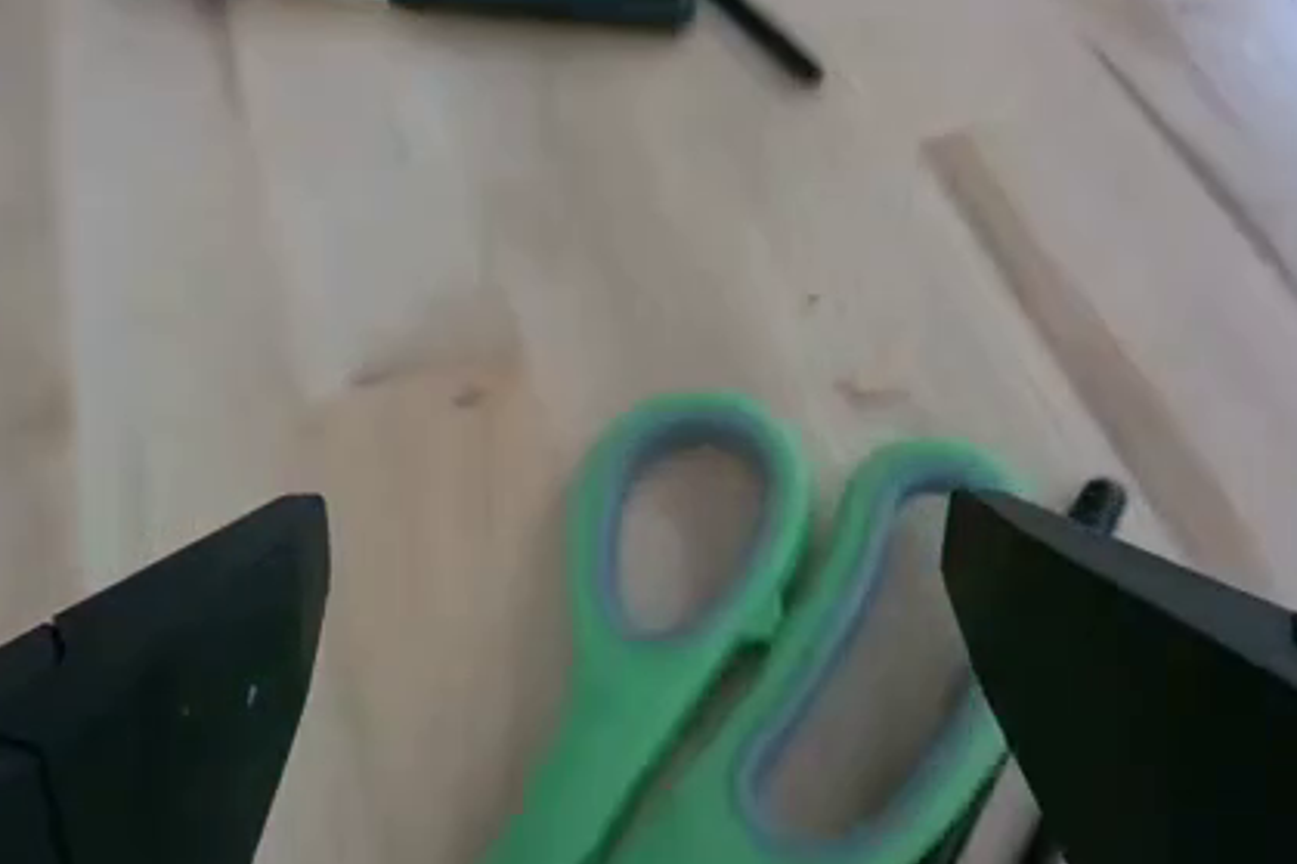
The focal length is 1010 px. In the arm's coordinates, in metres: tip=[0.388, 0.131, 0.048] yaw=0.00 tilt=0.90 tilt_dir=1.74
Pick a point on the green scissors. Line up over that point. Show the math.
Green scissors: at (707, 862)
Spot straight below the gripper: (706, 655)
Error right in the picture ≈ -0.002 m
Error up in the picture ≈ -0.028 m
Picture right, in the arm's axes = (cos(yaw), sin(yaw)) = (cos(0.00), sin(0.00)) = (1.000, 0.000)
Picture up, in the arm's axes = (-sin(yaw), cos(yaw)) = (0.000, 1.000)
Move = error right × picture right + error up × picture up = -0.002 × (1.000, 0.000) + (-0.028) × (0.000, 1.000) = (-0.002, -0.028) m
Goal = tip + move = (0.388, 0.131) + (-0.002, -0.028) = (0.386, 0.103) m
Length of the move = √((-0.002)² + (-0.028)²) = 0.028 m
Lined up to begin with (within 0.02 m)? 0.028 ≥ 0.02, so no
